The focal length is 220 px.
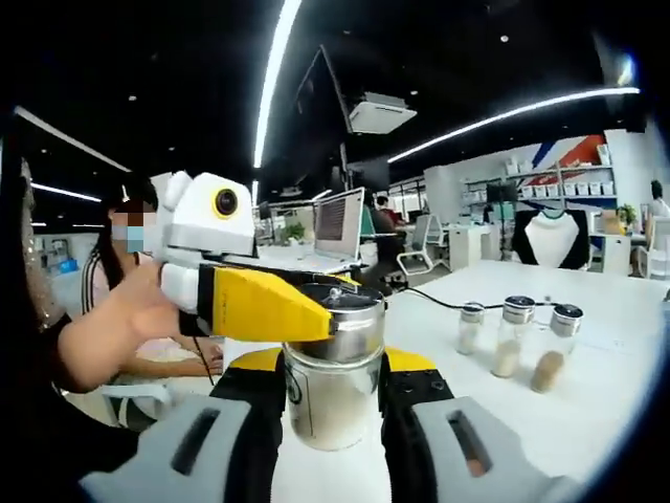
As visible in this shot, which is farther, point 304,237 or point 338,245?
point 304,237

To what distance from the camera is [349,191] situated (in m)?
0.855

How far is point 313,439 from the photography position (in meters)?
0.081

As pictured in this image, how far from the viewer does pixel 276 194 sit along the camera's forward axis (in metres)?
6.095

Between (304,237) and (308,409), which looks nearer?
(308,409)

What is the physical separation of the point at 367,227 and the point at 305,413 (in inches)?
75.43

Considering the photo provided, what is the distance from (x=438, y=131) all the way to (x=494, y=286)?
4.356m

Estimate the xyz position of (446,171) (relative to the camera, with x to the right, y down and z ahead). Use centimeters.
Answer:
(322.2, -223.6, 533.2)

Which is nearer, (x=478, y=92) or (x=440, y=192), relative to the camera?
(x=478, y=92)

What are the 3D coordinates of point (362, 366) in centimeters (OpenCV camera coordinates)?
(1.3, 4.7, 8.1)

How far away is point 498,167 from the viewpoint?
388.3 cm

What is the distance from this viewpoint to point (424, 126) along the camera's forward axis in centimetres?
356.4

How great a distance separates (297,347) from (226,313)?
0.106 ft

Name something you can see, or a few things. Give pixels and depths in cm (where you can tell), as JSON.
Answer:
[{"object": "seasoning bottle", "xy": [333, 405], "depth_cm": 7.9}, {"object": "laptop", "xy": [340, 222], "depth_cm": 81.3}, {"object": "chair", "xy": [424, 239]}, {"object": "dress form", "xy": [553, 236]}]

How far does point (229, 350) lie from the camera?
44.0cm

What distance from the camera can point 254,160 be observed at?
15.522 ft

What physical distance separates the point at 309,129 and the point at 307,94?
143 millimetres

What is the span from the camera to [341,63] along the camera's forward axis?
1.949m
